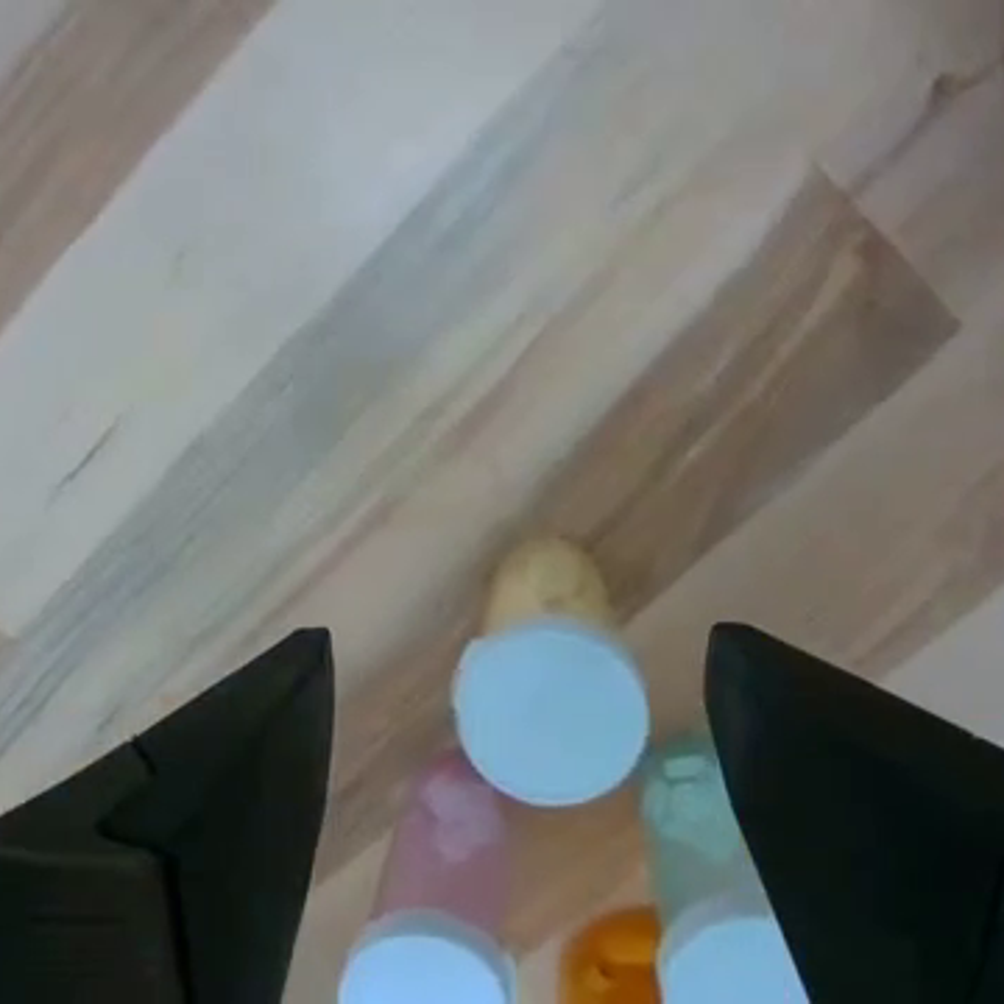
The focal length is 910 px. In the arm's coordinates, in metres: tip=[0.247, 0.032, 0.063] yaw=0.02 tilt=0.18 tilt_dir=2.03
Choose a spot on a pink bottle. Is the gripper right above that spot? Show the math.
Pink bottle: at (433, 899)
Where the gripper would land: (518, 630)
Error right in the picture ≈ -0.013 m
Error up in the picture ≈ -0.049 m
Picture right, in the arm's axes = (cos(yaw), sin(yaw)) = (cos(0.02), sin(0.02)) = (1.000, 0.020)
Picture up, in the arm's axes = (-sin(yaw), cos(yaw)) = (-0.020, 1.000)
Move = error right × picture right + error up × picture up = -0.013 × (1.000, 0.020) + (-0.049) × (-0.020, 1.000) = (-0.012, -0.049) m
New position = tip + move = (0.247, 0.032) + (-0.012, -0.049) = (0.235, -0.017) m
Length of the move = √((-0.012)² + (-0.049)²) = 0.050 m
Lined up (within 0.02 m)? 0.050 ≥ 0.02, so no
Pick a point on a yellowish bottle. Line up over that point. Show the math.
Yellowish bottle: at (550, 693)
Where the gripper would land: (518, 630)
Error right in the picture ≈ 0.005 m
Error up in the picture ≈ -0.008 m
Picture right, in the arm's axes = (cos(yaw), sin(yaw)) = (cos(0.02), sin(0.02)) = (1.000, 0.020)
Picture up, in the arm's axes = (-sin(yaw), cos(yaw)) = (-0.020, 1.000)
Move = error right × picture right + error up × picture up = 0.005 × (1.000, 0.020) + (-0.008) × (-0.020, 1.000) = (0.005, -0.008) m
New position = tip + move = (0.247, 0.032) + (0.005, -0.008) = (0.252, 0.024) m
Length of the move = √(0.005² + (-0.008)²) = 0.009 m
Lined up before moving (within 0.02 m)? 0.009 < 0.02, so yes
